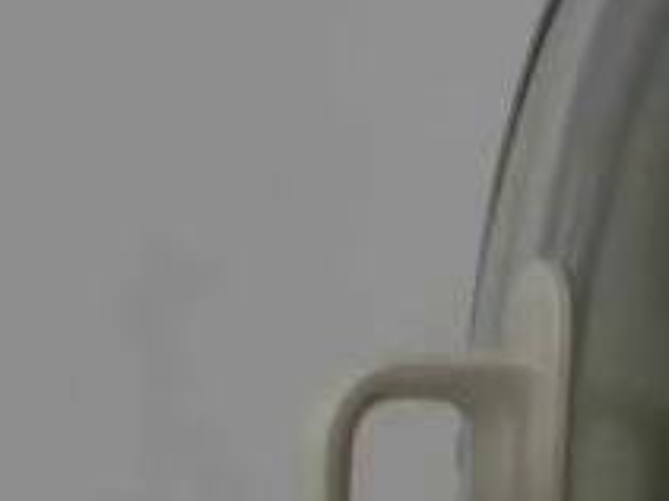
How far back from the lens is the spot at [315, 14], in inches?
21.0 inches.
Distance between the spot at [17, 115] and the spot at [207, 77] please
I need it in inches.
3.8 inches.
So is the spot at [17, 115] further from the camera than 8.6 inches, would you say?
Yes.
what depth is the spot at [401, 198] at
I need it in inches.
20.7 inches.
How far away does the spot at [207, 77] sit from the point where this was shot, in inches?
20.8 inches.
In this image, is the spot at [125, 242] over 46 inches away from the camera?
No.
